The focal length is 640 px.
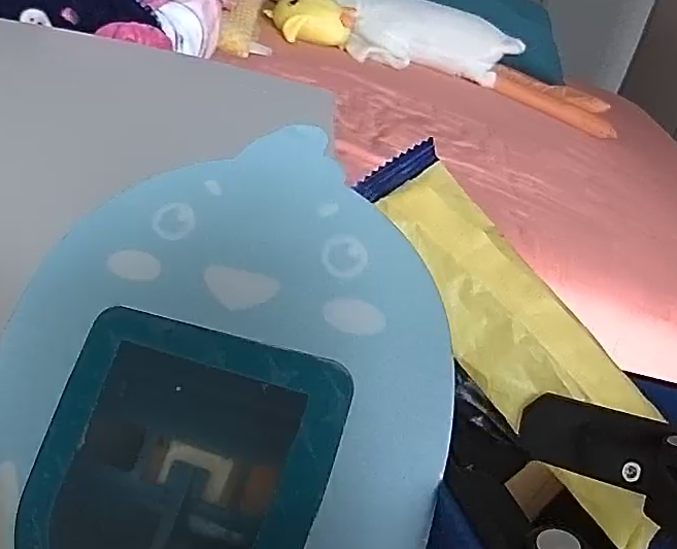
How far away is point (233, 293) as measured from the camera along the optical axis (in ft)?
0.334

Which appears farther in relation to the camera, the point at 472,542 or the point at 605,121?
the point at 605,121

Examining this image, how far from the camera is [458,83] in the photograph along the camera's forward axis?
166.3 centimetres

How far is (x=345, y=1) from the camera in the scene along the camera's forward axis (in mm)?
1651

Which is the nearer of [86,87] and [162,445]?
[162,445]

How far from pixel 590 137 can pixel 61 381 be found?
1.817 metres

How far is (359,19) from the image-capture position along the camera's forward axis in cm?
161.7

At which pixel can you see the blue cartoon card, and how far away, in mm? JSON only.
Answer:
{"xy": [223, 425], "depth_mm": 93}

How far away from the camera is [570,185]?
1.355 m

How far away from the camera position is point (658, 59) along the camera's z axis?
113.94 inches

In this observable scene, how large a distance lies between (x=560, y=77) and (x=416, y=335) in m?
2.152

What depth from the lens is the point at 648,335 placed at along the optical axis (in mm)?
1073

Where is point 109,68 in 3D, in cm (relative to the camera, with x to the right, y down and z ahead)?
(-17.5, -16.5, 46.0)

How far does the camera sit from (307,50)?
4.959 ft

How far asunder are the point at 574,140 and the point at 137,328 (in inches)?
67.19

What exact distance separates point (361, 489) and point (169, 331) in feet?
0.130

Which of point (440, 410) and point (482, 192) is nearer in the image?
point (440, 410)

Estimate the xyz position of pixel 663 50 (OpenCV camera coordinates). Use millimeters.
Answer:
(1761, -1108, 2866)
